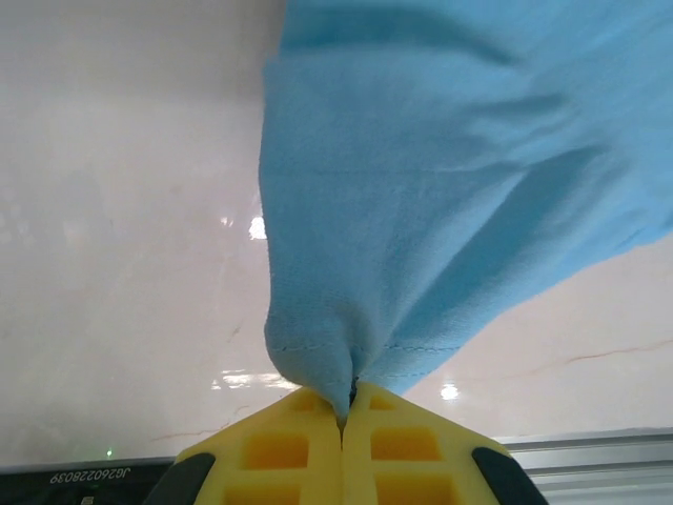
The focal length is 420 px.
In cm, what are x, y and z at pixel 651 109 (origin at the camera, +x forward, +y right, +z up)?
(16.3, 12.5, 5.6)

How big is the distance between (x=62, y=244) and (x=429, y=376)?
0.638ft

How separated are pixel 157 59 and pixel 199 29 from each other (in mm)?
19

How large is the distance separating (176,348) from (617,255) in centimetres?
22.4

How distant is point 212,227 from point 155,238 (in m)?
0.026

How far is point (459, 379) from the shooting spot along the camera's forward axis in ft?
0.777

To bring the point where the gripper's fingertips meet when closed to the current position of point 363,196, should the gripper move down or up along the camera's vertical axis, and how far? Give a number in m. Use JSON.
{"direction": "up", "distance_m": 0.057}

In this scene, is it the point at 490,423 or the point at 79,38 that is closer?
the point at 79,38

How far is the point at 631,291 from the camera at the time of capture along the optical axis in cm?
21.4

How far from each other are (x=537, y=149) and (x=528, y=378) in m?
0.139

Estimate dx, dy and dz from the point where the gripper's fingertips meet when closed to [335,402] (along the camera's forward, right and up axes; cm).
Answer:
(-1.4, -0.2, 0.6)

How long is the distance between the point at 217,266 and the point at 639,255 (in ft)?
0.672

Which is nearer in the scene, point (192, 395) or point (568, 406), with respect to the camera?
point (192, 395)

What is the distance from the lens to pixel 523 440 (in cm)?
27.0

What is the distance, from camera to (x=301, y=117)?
15.5cm

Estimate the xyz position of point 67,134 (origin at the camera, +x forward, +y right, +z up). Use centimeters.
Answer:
(15.5, -10.2, 4.5)

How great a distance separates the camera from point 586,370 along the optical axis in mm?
241

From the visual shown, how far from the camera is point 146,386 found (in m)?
0.221

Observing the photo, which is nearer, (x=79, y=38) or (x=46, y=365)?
(x=79, y=38)

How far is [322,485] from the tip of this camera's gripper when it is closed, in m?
0.038

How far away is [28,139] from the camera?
0.155m

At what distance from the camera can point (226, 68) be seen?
0.486 feet

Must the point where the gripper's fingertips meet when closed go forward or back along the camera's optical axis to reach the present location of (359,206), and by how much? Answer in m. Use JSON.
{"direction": "forward", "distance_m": 0.073}

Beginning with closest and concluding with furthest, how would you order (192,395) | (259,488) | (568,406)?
(259,488) < (192,395) < (568,406)

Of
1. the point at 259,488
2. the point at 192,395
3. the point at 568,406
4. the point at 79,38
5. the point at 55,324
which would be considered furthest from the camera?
the point at 568,406

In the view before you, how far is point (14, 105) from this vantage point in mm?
149

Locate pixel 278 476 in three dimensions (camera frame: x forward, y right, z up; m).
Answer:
(0.059, -0.008, -0.032)
